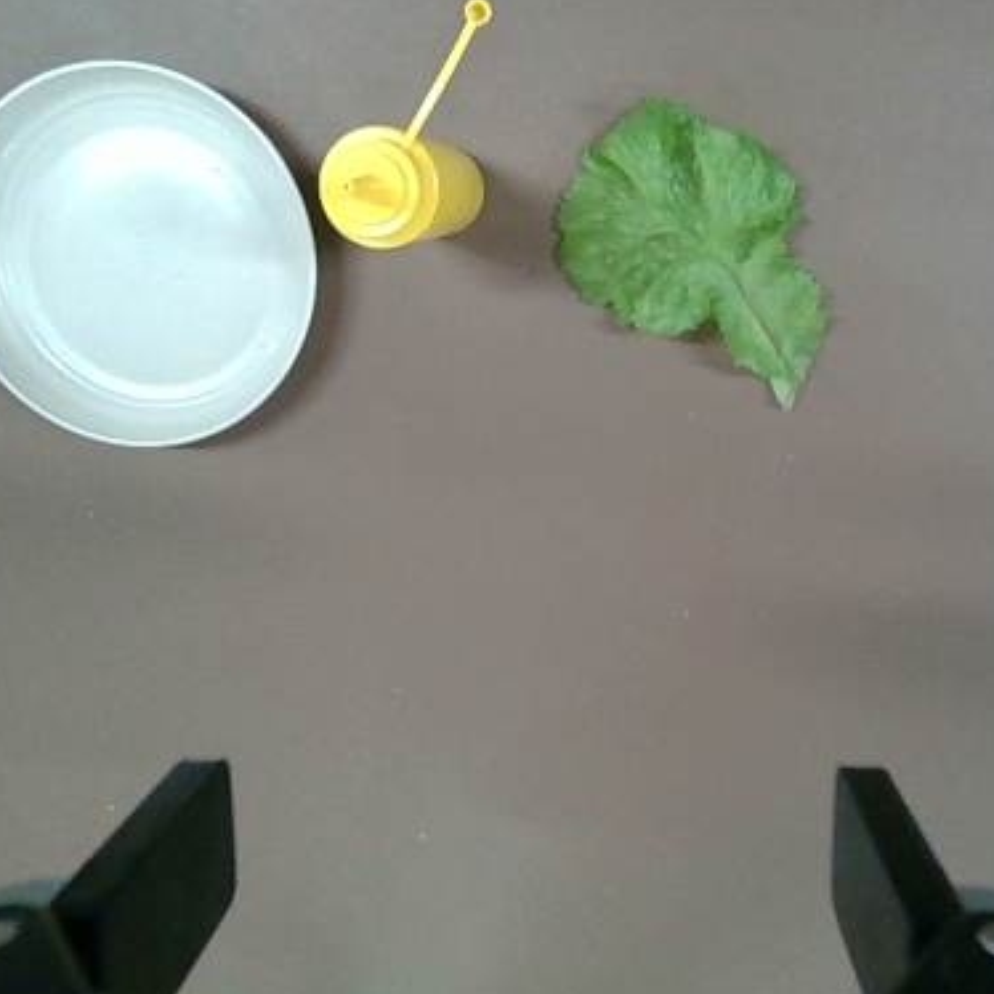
Tell me how to nudge the arm so it's aiming right at the green lettuce leaf seen at (676, 213).
Adjust 1.9in to the right and 4.7in up.
Along the gripper frame's vertical axis, how far is the yellow squeeze bottle seen at (399, 187) from where the gripper points?
Moving 4.7in up aligns it.
Camera-to-yellow squeeze bottle seen at (399, 187) range?
I'd estimate 15.4in.
how much left or right till im lined up with the yellow squeeze bottle seen at (399, 187)
Close to 2.6in to the left.
Suppose you drive the end effector forward by 20in. Would you still come up short of the green lettuce leaf seen at (676, 213)? True or false?
false
